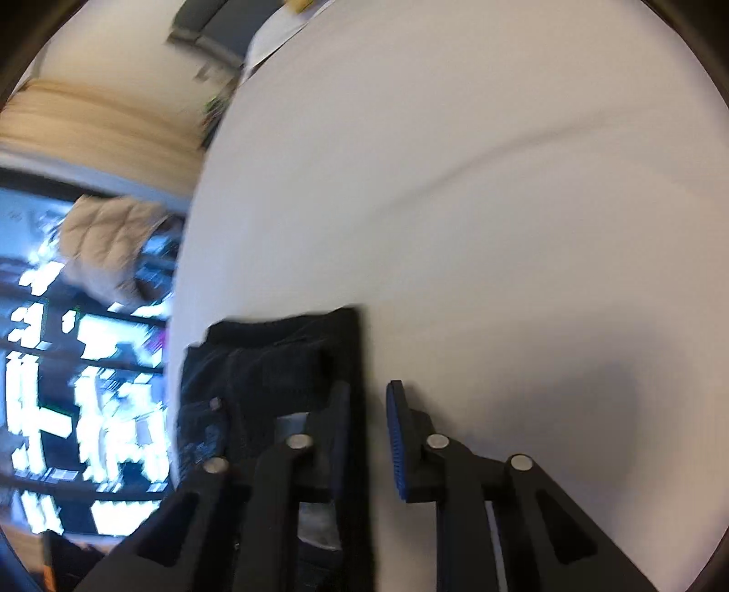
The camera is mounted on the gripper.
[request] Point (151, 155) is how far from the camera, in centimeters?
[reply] 128.6
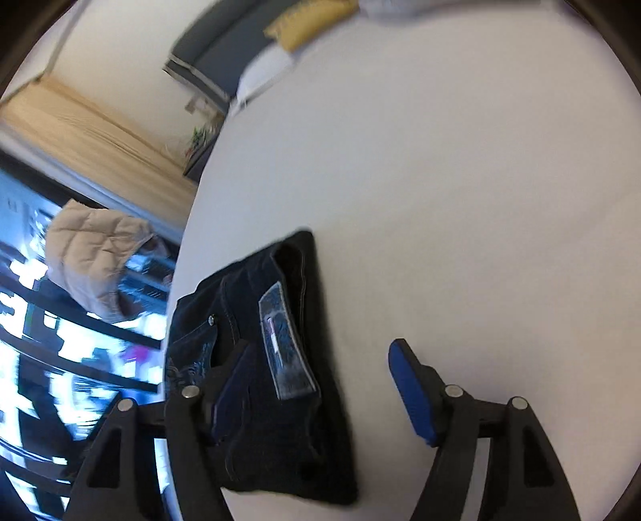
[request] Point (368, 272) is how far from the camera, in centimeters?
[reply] 18.6
